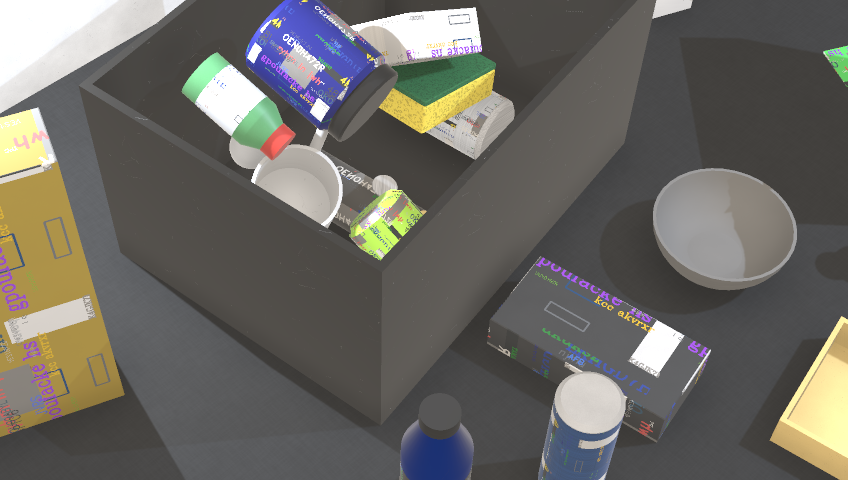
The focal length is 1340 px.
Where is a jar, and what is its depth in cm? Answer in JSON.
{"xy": [320, 66], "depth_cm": 108.9}
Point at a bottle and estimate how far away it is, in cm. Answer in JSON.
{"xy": [437, 443], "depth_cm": 94.7}
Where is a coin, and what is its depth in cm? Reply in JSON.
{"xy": [383, 184], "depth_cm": 120.8}
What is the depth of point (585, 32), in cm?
124.7
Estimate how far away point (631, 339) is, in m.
1.139
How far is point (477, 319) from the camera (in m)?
1.194
